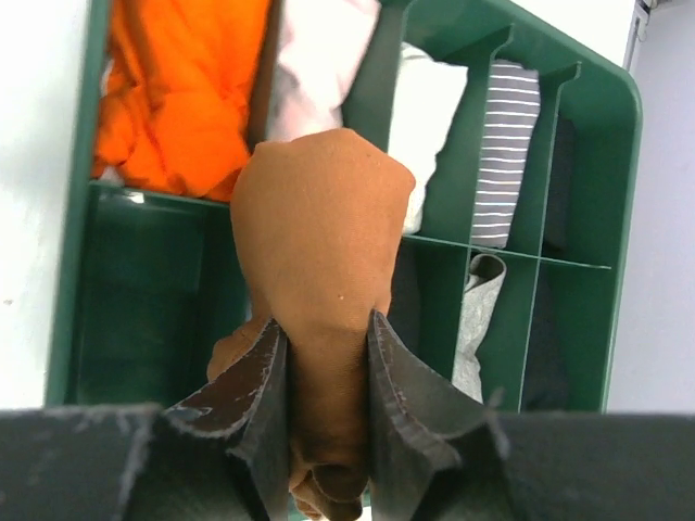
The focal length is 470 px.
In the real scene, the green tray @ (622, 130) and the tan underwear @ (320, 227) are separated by 262 millimeters, point to point.
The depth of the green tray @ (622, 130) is 299 millimeters.
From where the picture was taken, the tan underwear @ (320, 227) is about 125 millimeters away.
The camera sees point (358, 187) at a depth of 130 millimeters.
